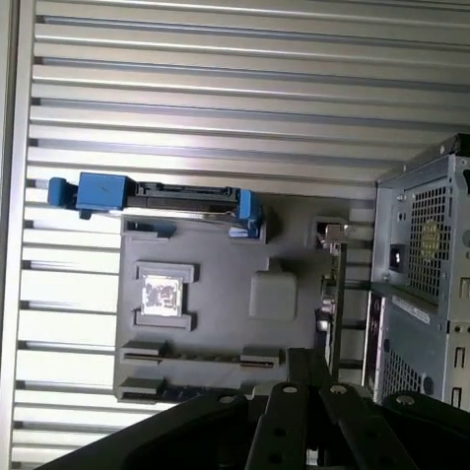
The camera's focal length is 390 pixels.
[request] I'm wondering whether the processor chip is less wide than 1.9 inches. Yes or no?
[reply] yes
